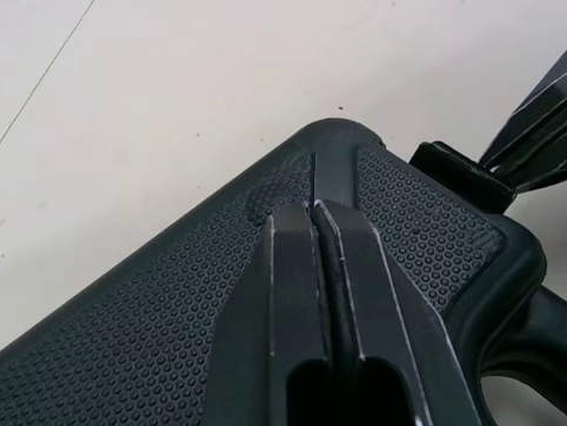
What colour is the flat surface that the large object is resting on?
The surface is off-white.
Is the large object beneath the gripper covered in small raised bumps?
Yes, it is.
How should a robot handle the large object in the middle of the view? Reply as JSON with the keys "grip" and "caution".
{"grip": "hold it firmly by an edge or a protruding part", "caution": "move slowly and keep it level in case it opens or swings"}
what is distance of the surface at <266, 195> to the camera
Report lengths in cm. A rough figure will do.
About 12 cm.
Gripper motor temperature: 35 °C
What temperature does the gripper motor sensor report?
35 °C
